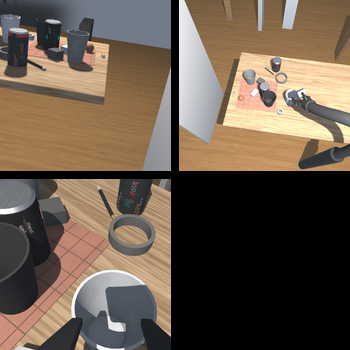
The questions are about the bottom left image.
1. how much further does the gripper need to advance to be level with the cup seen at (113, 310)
13.2 cm more.
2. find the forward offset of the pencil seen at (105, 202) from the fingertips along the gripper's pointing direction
Approximately 32.4 cm.
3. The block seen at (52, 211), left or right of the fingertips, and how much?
For the block seen at (52, 211): 11.4 cm to the left.
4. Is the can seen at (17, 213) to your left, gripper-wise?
yep
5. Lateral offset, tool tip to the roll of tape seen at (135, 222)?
Close to 4.9 cm to the right.
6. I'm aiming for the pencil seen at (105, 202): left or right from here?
Going by the photo, left.
